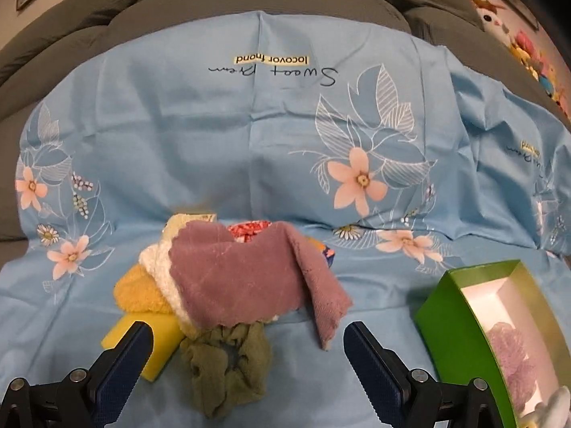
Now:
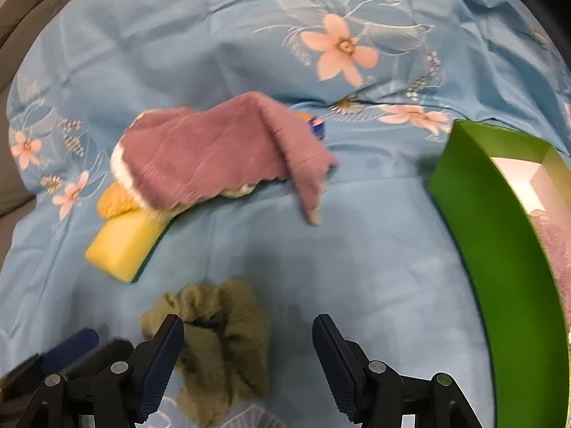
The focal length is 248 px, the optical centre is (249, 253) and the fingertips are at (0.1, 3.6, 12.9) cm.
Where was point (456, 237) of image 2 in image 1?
[432, 354]
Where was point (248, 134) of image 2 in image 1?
[280, 267]
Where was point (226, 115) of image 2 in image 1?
[264, 247]
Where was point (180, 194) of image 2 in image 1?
[222, 318]
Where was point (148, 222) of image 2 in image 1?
[177, 329]
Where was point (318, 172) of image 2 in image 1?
[340, 314]
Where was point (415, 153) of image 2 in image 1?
[406, 286]
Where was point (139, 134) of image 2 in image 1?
[188, 251]
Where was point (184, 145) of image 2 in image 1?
[230, 273]
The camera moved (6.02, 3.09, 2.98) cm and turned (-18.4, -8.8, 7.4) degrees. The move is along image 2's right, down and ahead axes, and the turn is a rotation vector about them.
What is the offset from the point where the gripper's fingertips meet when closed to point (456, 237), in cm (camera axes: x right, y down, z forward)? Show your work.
In image 1: (432, 354)
Lens distortion: too large to triangulate
Estimated depth ≈ 13.4 cm
Right of the camera ≈ 15.2 cm
Down from the camera ≈ -1.2 cm
From the fingertips = (right, down, depth) - fingertips = (15.2, -1.2, 13.4) - (0.1, 3.6, 12.9) = (15.1, -4.8, 0.5) cm
If I closed now, would that point be between the fingertips? no
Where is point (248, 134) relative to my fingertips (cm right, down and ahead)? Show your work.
In image 1: (280, 267)
Lens distortion: small
Without the rotation = (280, 267) rotated by (18.4, 8.8, -7.4) degrees = (318, 178)
Disparity in x = 318 - 248 = 70 px
Pixels from centre = 318 - 249 = 69 px
Depth = (focal length × move right - pixels from centre × move ahead) / disparity = (248 × 6.02 - 69 × 2.98) / 70 = (1492.96 - 205.62) / 70 = 1287.34 / 70 = 18.4 cm
Right of the camera ≈ 0.0 cm
Down from the camera ≈ -9.7 cm
From the fingertips = (right, down, depth) - fingertips = (0.0, -9.7, 18.4) - (0.1, 3.6, 12.9) = (-0.1, -13.3, 5.5) cm
If I closed now, would that point be between the fingertips? no
